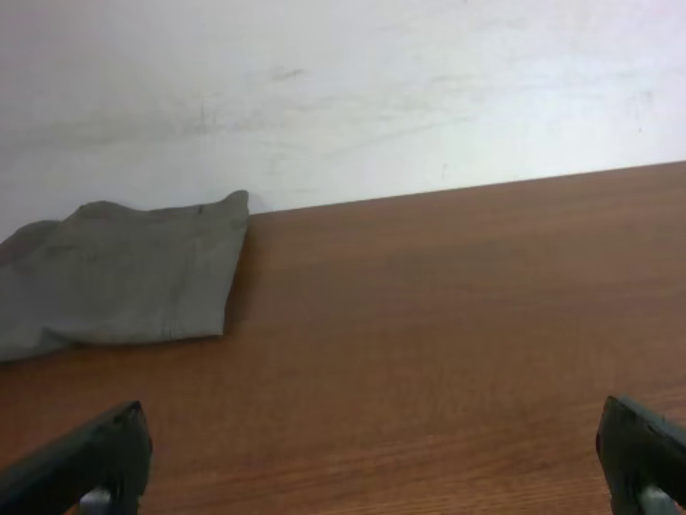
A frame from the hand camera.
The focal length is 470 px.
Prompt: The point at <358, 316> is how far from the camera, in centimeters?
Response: about 41.0 centimeters

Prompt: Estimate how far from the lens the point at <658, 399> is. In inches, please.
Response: about 11.3 inches

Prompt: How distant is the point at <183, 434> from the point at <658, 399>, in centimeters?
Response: about 31.8 centimeters

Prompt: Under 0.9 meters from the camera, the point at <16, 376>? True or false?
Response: true

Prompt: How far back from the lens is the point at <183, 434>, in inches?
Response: about 12.7 inches

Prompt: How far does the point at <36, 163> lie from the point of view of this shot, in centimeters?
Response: about 59.4 centimeters

